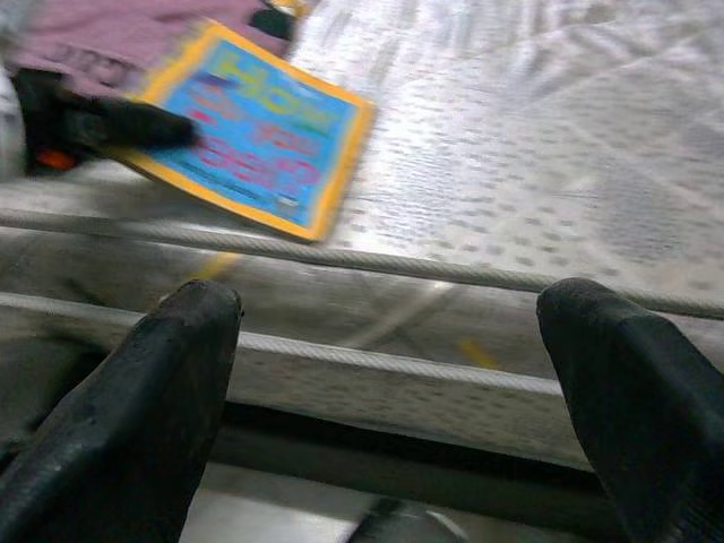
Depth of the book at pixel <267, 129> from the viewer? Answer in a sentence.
I'd say 14.6in.
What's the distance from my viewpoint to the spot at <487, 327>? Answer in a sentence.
It's about 11.8in away.
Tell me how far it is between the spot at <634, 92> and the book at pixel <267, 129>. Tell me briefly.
Best guess: 13.4in.
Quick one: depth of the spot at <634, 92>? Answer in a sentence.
It's roughly 16.9in from the lens.
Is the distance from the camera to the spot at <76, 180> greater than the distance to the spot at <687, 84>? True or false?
False.
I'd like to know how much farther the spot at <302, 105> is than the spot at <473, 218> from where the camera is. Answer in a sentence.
Depth difference is 2.5in.
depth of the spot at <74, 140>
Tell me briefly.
Estimated at 11.2in.
